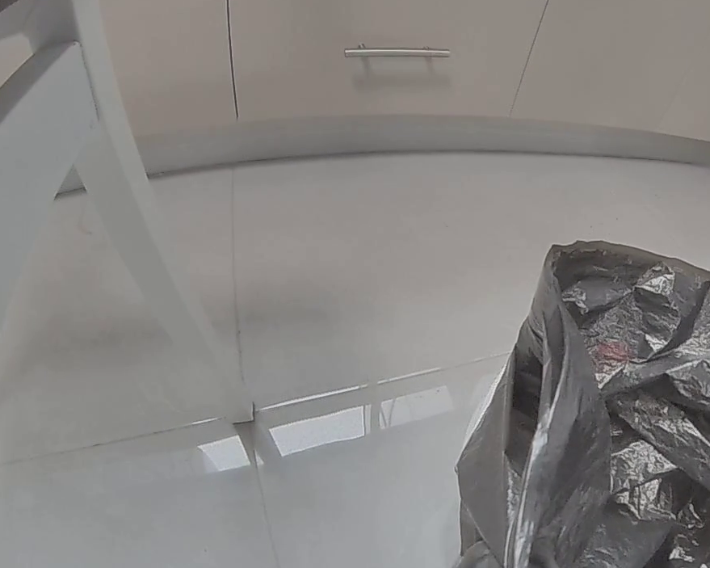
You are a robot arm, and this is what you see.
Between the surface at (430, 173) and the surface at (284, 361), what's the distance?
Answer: 44.1 cm
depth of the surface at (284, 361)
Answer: 51.0 cm
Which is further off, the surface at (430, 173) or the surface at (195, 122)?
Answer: The surface at (430, 173)
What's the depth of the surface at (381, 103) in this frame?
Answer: 65.8 cm
